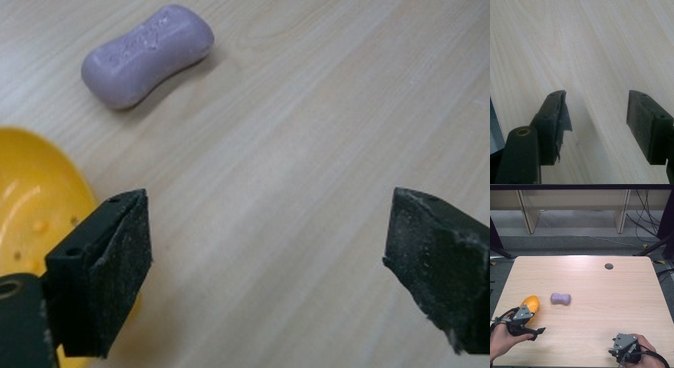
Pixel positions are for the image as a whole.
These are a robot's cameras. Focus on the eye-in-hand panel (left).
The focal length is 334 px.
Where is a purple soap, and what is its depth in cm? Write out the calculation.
Pixel: (147, 54)
Opposite edges: (93, 92), (200, 18)
Apparent span = √((200 - 93)² + (92 - 18)²) = 130 px
Physical span ≈ 8.9 cm
Depth = focal length × physical span / apparent span = 334 × 8.9 / 130 = 22.9 cm
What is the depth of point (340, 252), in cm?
18.3
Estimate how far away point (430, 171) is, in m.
0.202
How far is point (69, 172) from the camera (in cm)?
16.6
